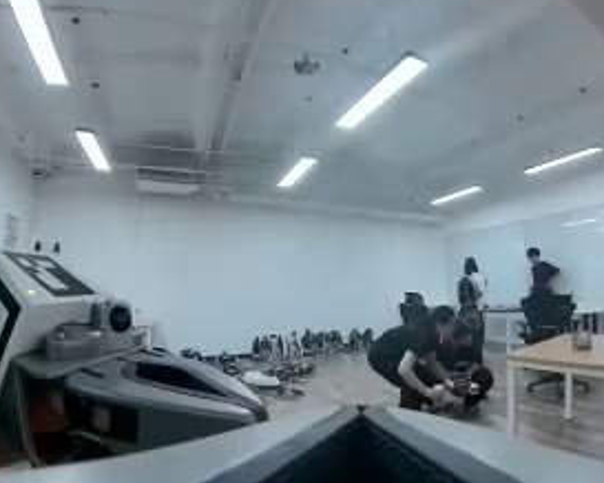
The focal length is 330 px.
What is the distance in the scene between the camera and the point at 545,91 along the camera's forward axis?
3.325m

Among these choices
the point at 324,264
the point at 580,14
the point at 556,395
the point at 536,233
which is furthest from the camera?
the point at 324,264

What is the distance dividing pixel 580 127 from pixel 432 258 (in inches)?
154.29

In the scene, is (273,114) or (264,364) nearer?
(273,114)

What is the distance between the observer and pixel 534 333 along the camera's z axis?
278.7 centimetres

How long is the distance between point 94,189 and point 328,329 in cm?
466.9

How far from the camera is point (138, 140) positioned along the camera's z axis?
15.421 ft

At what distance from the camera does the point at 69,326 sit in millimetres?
186

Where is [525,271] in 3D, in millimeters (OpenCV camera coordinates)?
(3682, 502, 4720)

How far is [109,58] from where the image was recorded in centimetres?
291.8

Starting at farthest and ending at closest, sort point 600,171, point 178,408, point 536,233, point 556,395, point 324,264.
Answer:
point 324,264
point 536,233
point 600,171
point 556,395
point 178,408

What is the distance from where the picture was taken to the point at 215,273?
559.6cm

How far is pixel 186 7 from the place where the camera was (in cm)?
240.3

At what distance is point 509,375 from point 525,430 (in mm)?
812

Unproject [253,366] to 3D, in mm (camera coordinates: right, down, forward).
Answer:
(-787, 1916, 5019)

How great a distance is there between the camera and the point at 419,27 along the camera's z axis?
2.681m

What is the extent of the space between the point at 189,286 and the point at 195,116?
8.782 feet

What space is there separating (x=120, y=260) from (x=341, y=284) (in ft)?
12.583

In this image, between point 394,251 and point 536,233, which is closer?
point 536,233

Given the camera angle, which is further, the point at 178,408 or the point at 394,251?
the point at 394,251

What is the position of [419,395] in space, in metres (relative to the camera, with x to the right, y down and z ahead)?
(0.844, 1.162, 2.241)

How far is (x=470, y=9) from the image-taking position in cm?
234.3

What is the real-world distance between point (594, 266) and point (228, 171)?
5.871 metres
